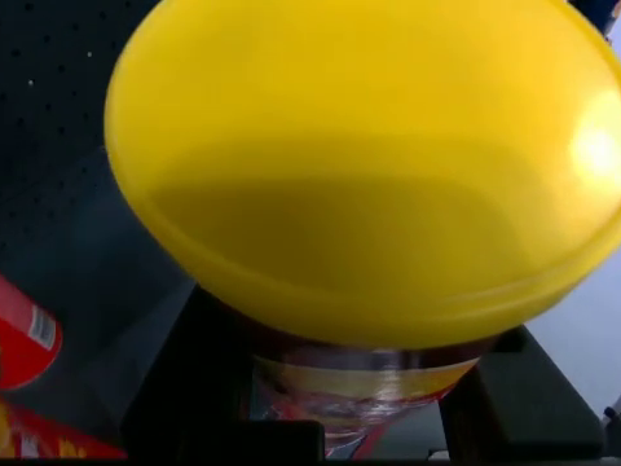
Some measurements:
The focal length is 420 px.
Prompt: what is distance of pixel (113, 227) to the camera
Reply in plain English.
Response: It's about 16.8 inches away.

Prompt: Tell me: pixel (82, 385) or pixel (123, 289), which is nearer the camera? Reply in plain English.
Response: It looks like pixel (82, 385) is nearer.

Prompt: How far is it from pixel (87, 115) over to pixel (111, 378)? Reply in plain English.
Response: About 9.5 inches apart.

